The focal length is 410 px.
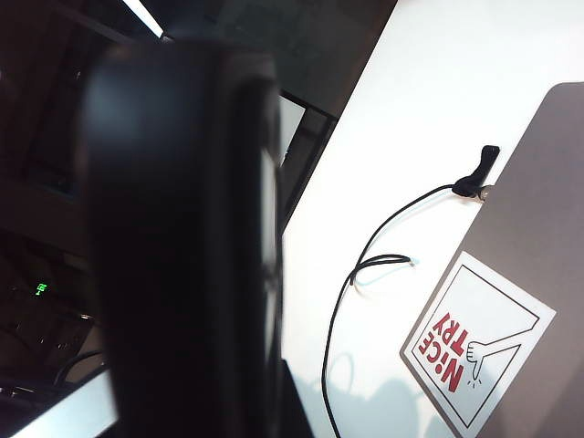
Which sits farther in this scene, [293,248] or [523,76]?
[293,248]

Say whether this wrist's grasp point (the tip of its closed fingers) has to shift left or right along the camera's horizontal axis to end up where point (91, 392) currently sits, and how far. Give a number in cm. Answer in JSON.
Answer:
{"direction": "left", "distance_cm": 6.6}

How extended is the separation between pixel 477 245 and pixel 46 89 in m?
4.34

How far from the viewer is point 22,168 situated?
12.627 feet

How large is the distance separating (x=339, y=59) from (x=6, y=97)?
9.633 feet

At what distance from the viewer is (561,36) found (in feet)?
1.08

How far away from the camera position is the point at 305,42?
3418mm

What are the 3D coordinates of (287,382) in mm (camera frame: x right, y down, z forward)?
(-2, 35, 88)

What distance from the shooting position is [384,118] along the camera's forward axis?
1.968 ft

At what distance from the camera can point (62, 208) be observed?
12.992ft

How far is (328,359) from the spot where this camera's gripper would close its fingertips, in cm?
39.6

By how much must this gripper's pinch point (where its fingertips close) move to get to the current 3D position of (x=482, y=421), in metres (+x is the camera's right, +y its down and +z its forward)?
(0.114, 0.078, 0.140)

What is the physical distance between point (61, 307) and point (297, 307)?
15.009 ft

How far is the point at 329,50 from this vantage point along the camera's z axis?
339.0 cm

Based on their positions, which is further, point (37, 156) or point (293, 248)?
point (37, 156)

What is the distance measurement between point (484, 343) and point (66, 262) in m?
4.69

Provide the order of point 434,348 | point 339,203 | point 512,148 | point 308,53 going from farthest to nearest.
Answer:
point 308,53
point 339,203
point 512,148
point 434,348

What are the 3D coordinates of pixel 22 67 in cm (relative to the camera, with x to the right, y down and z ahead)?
(-240.7, -131.1, 363.6)

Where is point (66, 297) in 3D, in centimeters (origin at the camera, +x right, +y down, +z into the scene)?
(-240.9, 82.7, 434.9)

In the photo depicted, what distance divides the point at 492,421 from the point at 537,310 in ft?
0.22

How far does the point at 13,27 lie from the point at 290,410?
4.51 meters

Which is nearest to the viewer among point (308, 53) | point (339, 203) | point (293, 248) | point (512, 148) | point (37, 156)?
point (512, 148)

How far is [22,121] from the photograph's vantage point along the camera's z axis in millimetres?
3759

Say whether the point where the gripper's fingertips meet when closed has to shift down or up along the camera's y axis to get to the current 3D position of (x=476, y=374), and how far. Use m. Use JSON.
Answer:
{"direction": "down", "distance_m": 0.058}

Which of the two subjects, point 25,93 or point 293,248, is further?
point 25,93

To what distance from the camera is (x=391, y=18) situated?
751 millimetres

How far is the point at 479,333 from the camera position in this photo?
0.860ft
